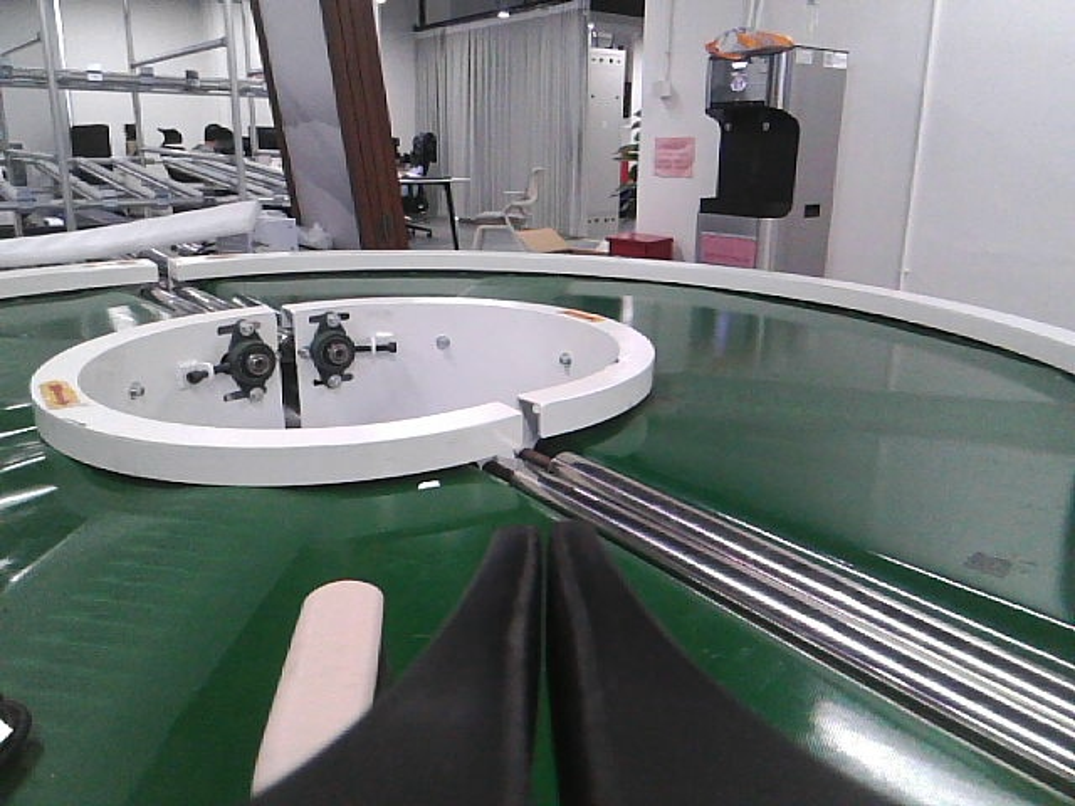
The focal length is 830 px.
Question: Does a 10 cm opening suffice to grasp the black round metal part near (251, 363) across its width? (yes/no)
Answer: yes

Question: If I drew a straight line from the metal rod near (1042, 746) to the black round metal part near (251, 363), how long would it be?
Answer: It comes to 92.0 cm.

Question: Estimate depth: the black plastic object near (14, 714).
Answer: Roughly 36.5 cm from the viewpoint.

